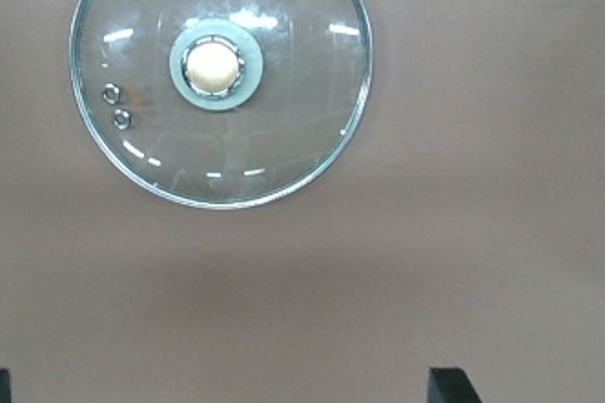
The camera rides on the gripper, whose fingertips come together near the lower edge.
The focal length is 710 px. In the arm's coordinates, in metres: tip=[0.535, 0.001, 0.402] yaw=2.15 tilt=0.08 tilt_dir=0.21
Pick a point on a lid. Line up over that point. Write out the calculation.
Lid: at (221, 59)
Spot straight below the gripper: (268, 112)
Error right in the picture ≈ -0.031 m
Error up in the picture ≈ 0.048 m
Picture right, in the arm's axes = (cos(yaw), sin(yaw)) = (cos(2.15), sin(2.15)) = (-0.547, 0.837)
Picture up, in the arm's axes = (-sin(yaw), cos(yaw)) = (-0.837, -0.547)
Move = error right × picture right + error up × picture up = -0.031 × (-0.547, 0.837) + 0.048 × (-0.837, -0.547) = (-0.023, -0.052) m
New position = tip + move = (0.535, 0.001) + (-0.023, -0.052) = (0.512, -0.051) m
Distance to move = √((-0.023)² + (-0.052)²) = 0.057 m
Lined up before moving (within 0.02 m)? 0.057 ≥ 0.02, so no
